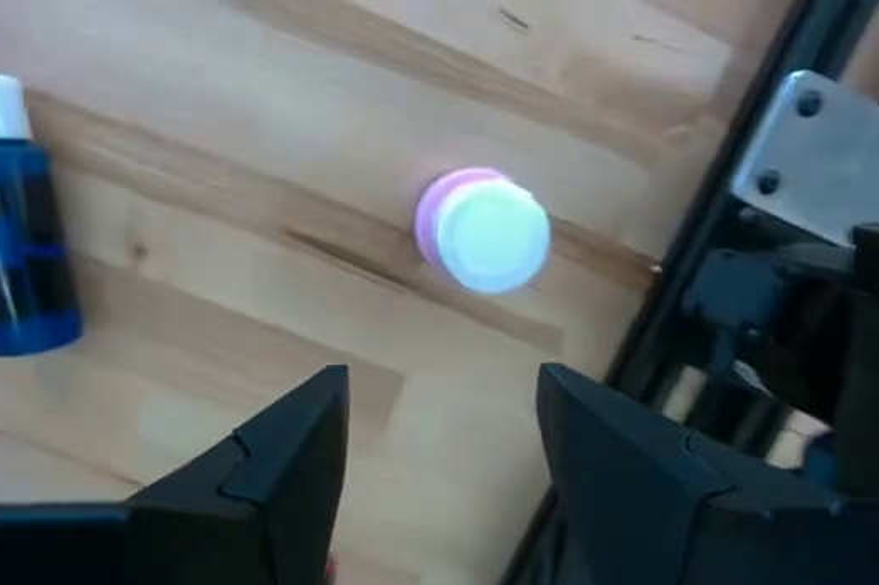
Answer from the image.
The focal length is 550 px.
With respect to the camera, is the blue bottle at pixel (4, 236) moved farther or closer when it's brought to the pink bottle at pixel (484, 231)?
closer

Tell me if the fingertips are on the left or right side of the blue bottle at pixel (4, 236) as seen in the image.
right

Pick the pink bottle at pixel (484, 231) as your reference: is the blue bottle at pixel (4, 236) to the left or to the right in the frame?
left

